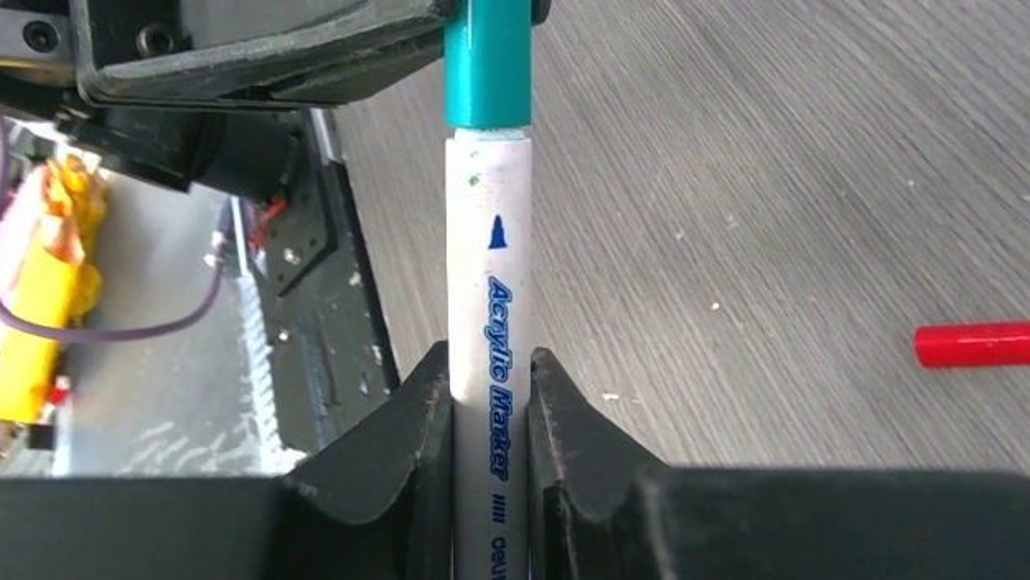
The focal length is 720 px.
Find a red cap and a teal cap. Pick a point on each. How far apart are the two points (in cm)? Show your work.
Red cap: pixel (951, 345), depth ≈ 20.7 cm
Teal cap: pixel (490, 25), depth ≈ 9.7 cm
Difference in the image plane ≈ 14.4 cm
Depth difference = 20.7 - 9.7 = 11.0 cm
Total distance = √(difference in the image plane² + depth difference²) = √(14.4² + 11.0²) = 18.1 cm
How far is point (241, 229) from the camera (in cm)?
55.8
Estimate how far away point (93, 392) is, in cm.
70.7
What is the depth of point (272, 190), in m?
0.506
